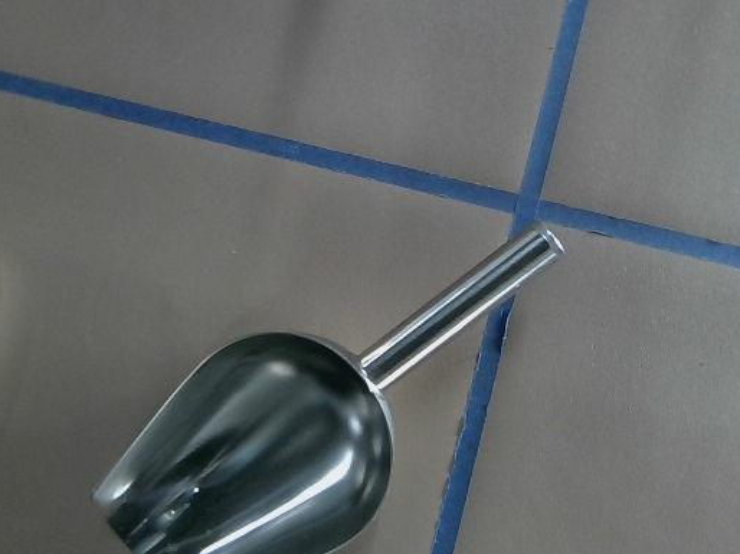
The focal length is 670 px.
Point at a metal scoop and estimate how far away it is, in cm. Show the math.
Pixel: (256, 471)
Opposite edges: (129, 548), (512, 293)
Apparent size = sqrt((512 - 129)**2 + (548 - 293)**2) = 460 px
True size ~ 20.6 cm
Distance = focal length * true size / apparent size = 670 * 20.6 / 460 = 30.0 cm
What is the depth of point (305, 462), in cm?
28.9
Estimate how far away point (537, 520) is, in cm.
30.9
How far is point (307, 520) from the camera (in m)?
0.289
